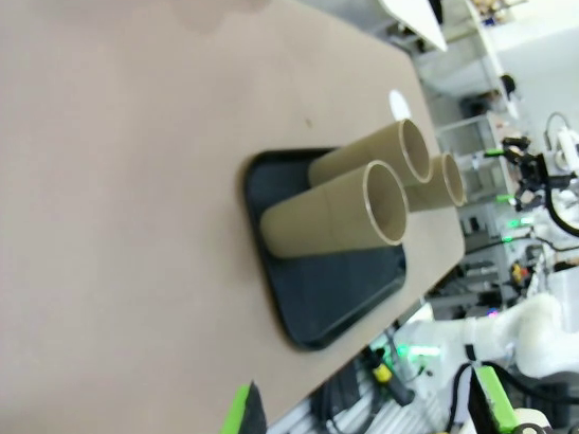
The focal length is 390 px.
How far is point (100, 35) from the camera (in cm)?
30.5
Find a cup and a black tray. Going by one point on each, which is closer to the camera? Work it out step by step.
Cup: at (354, 212), depth ≈ 35.6 cm
Black tray: at (324, 293), depth ≈ 52.2 cm
Compare the depths: 35.6 < 52.2
Answer: cup
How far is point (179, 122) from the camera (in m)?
0.381
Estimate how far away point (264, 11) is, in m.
0.526
